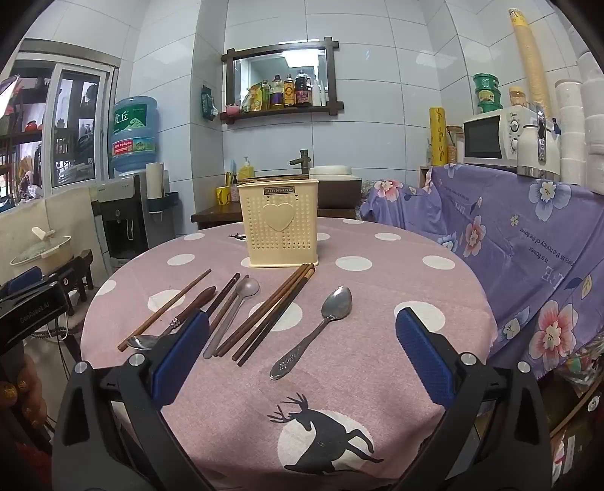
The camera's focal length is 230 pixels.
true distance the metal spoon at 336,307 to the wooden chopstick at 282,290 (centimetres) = 9.5
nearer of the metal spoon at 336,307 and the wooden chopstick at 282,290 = metal spoon
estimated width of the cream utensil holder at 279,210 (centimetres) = 12.9
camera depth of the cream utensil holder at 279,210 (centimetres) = 39.4
